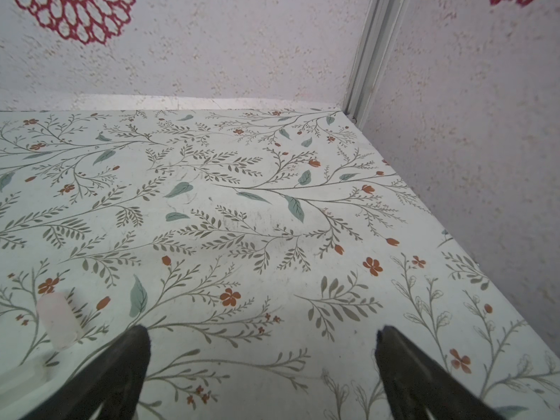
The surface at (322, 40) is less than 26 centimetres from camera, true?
no
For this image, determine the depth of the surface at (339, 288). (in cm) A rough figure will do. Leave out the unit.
20
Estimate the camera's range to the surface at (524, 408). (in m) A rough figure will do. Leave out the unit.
0.16
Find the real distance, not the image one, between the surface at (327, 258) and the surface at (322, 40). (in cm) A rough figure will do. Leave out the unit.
37
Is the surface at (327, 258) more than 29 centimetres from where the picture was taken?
no
